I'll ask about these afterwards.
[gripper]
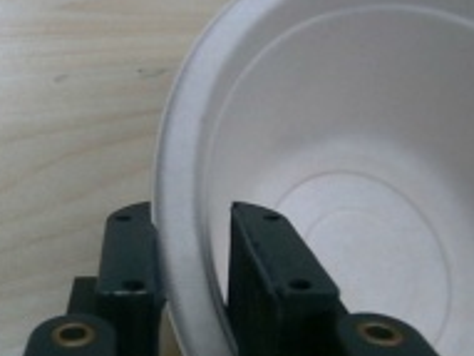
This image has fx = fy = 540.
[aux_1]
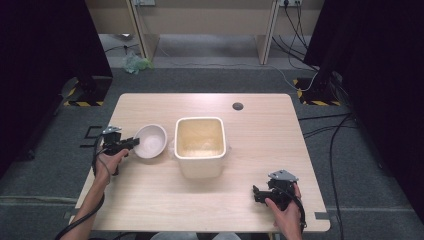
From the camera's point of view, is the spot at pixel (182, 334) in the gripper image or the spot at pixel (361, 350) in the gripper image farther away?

the spot at pixel (182, 334) in the gripper image

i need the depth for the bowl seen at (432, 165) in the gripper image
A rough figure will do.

0.19 meters

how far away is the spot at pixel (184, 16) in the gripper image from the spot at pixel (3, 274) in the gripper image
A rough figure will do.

0.13 meters

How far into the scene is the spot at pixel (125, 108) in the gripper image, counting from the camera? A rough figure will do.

0.17 meters

